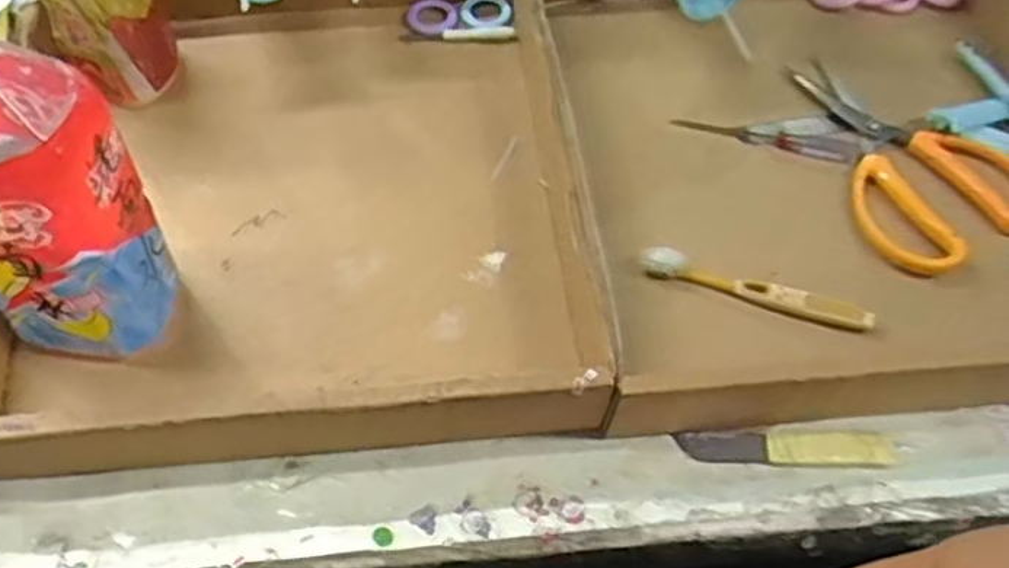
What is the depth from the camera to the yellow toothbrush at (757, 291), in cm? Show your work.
Edge pixels: (640, 255), (875, 324)
Actual size parallel to the image plane ≈ 14.7 cm
Size in the image = √((875 − 640)² + (324 − 255)²) = 245 px
Focal length ≈ 900 px
Distance = focal length × actual size / size in the image = 900 × 14.7 / 245 = 54.0 cm
